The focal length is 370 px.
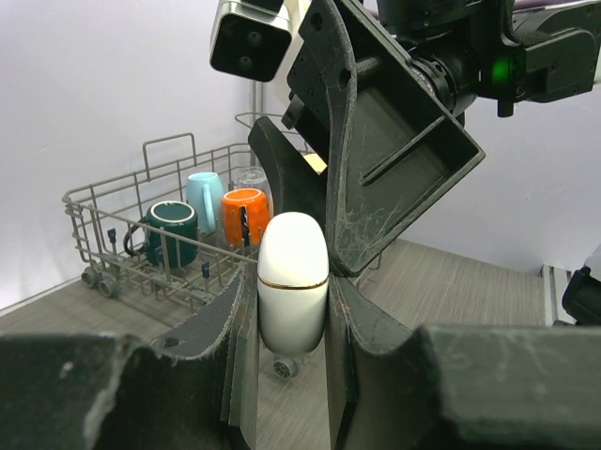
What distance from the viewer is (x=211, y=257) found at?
0.689 meters

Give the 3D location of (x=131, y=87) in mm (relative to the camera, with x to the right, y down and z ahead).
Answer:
(-305, -251, 658)

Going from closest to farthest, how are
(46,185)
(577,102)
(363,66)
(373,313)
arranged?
(373,313) → (363,66) → (46,185) → (577,102)

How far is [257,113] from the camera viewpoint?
0.926m

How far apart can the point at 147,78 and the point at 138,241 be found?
304mm

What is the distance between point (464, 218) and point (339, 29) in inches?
28.67

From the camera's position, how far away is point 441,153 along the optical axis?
15.7 centimetres

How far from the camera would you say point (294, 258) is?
0.105 meters

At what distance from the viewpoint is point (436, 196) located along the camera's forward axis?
14.5 centimetres

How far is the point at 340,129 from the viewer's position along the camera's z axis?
5.64 inches

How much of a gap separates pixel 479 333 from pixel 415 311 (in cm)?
60.0

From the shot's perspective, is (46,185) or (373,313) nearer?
(373,313)

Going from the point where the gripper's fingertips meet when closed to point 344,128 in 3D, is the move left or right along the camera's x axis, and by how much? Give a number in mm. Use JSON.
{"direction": "right", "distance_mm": 20}

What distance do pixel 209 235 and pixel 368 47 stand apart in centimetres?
61.2

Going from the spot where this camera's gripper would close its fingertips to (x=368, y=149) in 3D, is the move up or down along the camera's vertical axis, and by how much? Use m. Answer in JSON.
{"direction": "up", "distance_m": 0.049}

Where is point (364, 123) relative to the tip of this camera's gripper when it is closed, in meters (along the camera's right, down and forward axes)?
(0.029, -0.061, 0.003)

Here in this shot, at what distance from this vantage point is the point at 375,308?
0.097 m

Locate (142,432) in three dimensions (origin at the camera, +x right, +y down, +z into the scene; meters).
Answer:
(-0.017, 0.022, 0.040)

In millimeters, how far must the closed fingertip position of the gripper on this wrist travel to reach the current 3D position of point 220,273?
512

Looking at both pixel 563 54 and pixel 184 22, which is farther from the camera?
pixel 184 22

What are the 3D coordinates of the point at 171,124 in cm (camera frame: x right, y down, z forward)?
(-26.6, -21.1, 75.0)

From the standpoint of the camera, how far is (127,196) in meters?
0.694

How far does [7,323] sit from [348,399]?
0.634 metres

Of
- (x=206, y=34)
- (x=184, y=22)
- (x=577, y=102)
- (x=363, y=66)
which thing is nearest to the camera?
(x=363, y=66)

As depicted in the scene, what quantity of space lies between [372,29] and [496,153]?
0.672m

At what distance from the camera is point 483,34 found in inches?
9.22

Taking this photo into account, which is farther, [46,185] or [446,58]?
[46,185]
